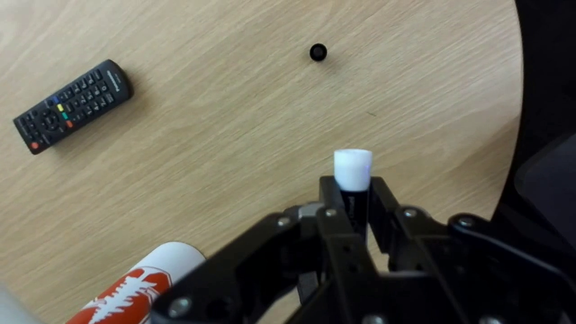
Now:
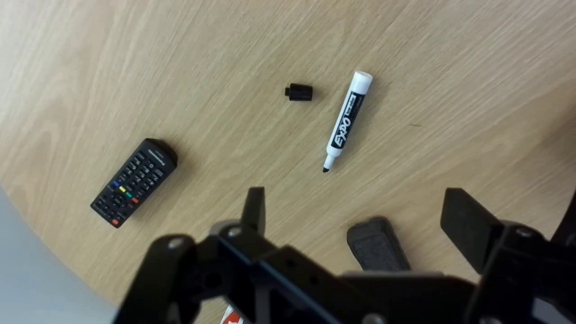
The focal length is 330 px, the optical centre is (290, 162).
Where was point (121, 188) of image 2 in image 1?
[59, 106]
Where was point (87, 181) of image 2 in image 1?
[21, 96]
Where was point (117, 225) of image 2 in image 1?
[35, 150]
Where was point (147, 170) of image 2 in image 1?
[97, 92]
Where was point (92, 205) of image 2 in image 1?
[15, 120]
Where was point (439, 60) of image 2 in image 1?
[403, 58]
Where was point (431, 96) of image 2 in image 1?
[390, 89]
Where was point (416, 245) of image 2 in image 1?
hidden
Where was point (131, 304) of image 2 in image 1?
on the gripper
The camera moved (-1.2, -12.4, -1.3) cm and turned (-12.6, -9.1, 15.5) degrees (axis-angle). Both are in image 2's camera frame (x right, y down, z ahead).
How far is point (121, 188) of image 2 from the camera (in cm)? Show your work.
Match in image 1: (59, 106)
Lens distortion: small
With the camera's turn undone = (59, 106) rotated by (12.6, 9.1, -15.5) degrees = (107, 93)
Disparity in y = 93 - 188 = -95 px
Pixels from centre = 93 - 162 = -69 px
Depth = (focal length * move down - pixels from centre * move ahead) / disparity = (330 * (-12.4) - (-69) * (-1.3)) / (-95) = (-4092 - 89.7) / (-95) = -4181.7 / (-95) = 44.0 cm
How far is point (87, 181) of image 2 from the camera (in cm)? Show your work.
Match in image 1: (21, 96)
Lens distortion: small
With the camera's turn undone = (21, 96) rotated by (12.6, 9.1, -15.5) degrees = (73, 94)
Disparity in y = 94 - 181 = -87 px
Pixels from centre = 94 - 162 = -68 px
Depth = (focal length * move down - pixels from centre * move ahead) / disparity = (330 * (-12.4) - (-68) * (-1.3)) / (-87) = (-4092 - 88.4) / (-87) = -4180.4 / (-87) = 48.1 cm
